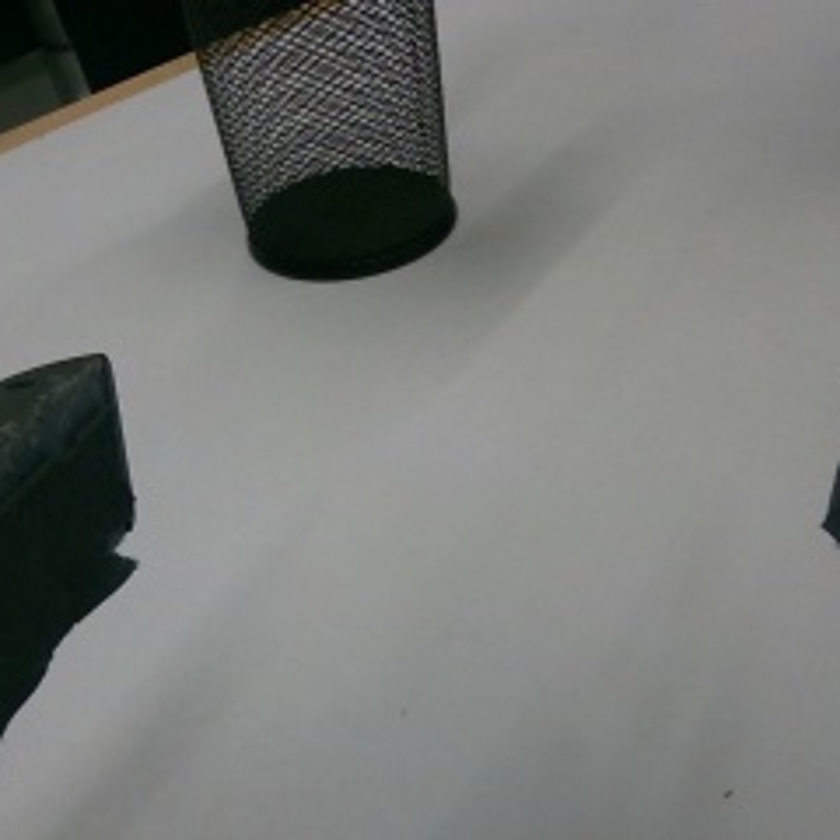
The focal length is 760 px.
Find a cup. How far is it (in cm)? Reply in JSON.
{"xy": [323, 134], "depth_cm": 24.9}
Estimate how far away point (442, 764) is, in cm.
13.8
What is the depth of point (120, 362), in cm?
25.0
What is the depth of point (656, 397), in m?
0.209
